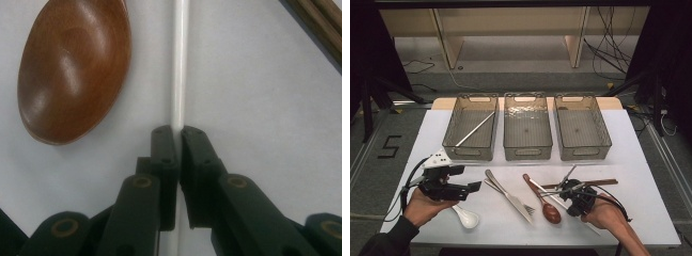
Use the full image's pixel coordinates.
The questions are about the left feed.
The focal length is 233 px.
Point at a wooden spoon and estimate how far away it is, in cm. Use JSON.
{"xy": [74, 68], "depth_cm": 8.8}
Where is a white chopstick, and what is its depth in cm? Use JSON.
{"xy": [179, 64], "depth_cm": 10.2}
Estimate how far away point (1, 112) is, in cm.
11.0
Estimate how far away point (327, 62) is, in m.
0.103
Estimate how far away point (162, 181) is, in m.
0.069
